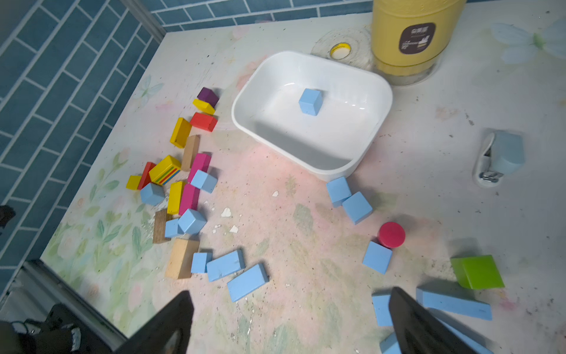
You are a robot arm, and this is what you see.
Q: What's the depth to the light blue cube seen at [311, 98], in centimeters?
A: 35.4
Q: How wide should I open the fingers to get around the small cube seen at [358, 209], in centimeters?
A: 3.1
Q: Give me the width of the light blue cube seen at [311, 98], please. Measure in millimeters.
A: 41
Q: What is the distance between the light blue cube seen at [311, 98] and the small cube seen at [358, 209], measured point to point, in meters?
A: 0.198
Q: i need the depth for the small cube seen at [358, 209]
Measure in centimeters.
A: 27.3
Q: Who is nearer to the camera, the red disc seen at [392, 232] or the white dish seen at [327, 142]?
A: red disc
